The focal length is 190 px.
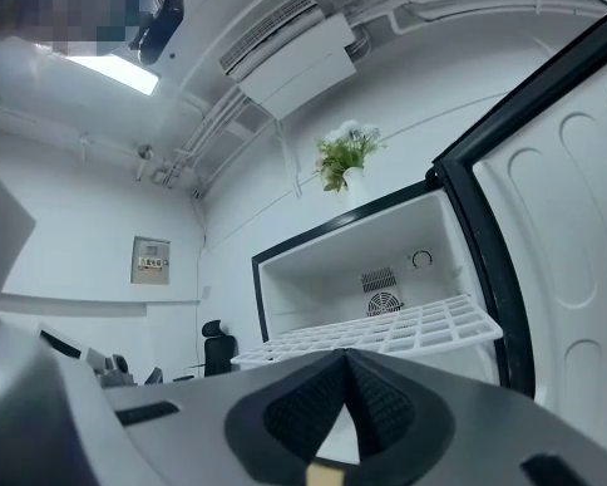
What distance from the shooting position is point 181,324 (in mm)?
2179

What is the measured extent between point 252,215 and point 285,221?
527mm

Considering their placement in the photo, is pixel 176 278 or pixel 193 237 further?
pixel 193 237

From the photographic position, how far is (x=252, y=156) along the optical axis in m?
2.187

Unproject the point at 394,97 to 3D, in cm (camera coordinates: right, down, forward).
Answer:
(60.3, -108.4, 109.8)

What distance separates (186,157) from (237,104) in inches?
40.33

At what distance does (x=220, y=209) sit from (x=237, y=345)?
1.717 metres

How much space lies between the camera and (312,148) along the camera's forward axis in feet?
5.058

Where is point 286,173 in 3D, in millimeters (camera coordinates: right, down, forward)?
(-164, -622, 1702)

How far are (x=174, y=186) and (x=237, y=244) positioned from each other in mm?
1759

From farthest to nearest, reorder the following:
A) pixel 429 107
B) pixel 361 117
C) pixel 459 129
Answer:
pixel 361 117 → pixel 429 107 → pixel 459 129

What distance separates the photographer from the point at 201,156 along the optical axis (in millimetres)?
2456

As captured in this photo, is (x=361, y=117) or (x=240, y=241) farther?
(x=240, y=241)

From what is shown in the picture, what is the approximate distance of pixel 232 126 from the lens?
7.028 feet

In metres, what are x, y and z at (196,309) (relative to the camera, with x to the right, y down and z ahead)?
(-1.464, 0.854, 2.386)

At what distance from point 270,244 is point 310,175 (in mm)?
672

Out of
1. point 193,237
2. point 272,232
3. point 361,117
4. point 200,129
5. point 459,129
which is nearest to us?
point 459,129

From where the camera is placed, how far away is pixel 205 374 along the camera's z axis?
1.931 meters

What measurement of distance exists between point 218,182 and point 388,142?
2.435 m

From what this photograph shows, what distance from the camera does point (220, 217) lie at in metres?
2.487

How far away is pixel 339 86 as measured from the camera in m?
1.495

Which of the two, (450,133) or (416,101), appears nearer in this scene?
(450,133)

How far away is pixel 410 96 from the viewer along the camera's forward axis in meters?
1.012
